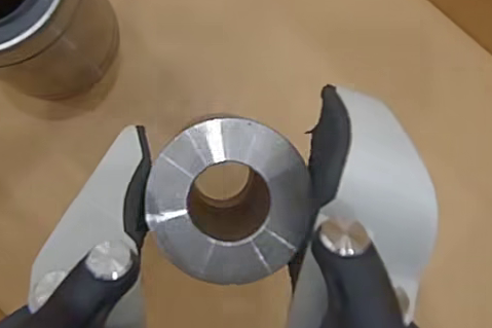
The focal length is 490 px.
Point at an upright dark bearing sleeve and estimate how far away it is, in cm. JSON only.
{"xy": [57, 53], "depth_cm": 14.4}
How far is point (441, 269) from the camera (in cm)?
17.9
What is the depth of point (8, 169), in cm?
18.9
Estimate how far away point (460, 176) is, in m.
0.182
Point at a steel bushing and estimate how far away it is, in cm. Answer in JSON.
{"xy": [274, 222], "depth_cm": 10.9}
